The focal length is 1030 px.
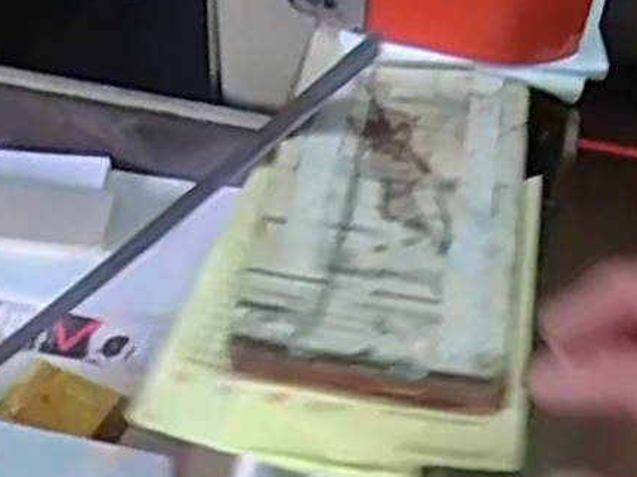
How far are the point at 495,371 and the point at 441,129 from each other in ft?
0.41

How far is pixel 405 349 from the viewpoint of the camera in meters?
0.38

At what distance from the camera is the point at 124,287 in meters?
0.76

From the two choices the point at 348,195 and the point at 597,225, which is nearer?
the point at 348,195

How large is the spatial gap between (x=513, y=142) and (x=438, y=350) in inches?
4.69

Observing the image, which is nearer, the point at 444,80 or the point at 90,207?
the point at 444,80

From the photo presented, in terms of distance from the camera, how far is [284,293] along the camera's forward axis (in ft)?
1.28

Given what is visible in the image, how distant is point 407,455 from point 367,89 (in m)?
0.18

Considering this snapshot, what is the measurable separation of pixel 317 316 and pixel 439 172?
0.09 meters

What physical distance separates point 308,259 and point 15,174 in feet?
1.46

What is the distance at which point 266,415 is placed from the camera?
0.38 meters

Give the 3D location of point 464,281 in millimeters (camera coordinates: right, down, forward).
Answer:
(57, 17, 398)

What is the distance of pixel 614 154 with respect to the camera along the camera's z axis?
84.4 centimetres

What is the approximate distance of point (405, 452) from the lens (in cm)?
36.8

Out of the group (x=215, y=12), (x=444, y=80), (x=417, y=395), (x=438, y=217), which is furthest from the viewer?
(x=215, y=12)

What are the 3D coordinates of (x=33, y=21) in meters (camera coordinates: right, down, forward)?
(-0.328, -0.251, 1.222)

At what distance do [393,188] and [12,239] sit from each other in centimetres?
42.6

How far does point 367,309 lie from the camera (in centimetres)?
38.8

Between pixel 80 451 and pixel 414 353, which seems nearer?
pixel 414 353

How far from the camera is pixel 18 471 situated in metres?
0.49

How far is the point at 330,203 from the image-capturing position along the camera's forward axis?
0.42 meters

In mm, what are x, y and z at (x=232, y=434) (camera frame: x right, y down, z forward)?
(-31, 71, 376)

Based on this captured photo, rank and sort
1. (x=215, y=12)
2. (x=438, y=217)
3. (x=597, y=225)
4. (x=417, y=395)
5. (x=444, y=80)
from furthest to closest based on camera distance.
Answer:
1. (x=597, y=225)
2. (x=215, y=12)
3. (x=444, y=80)
4. (x=438, y=217)
5. (x=417, y=395)
